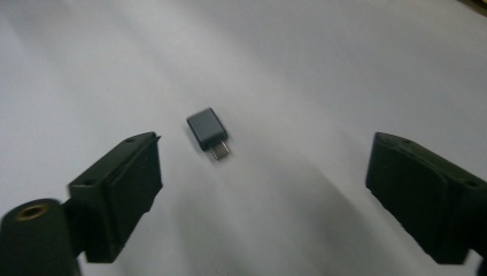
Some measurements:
Question: how wide the small dark adapter is (cm)?
Answer: 1.4 centimeters

Question: The small dark adapter is how far from the camera?
[A] 18.0 centimeters
[B] 26.3 centimeters
[C] 38.3 centimeters
[D] 12.3 centimeters
Answer: D

Question: The small dark adapter, length end to end?
[A] 2.6 centimeters
[B] 1.4 centimeters
Answer: A

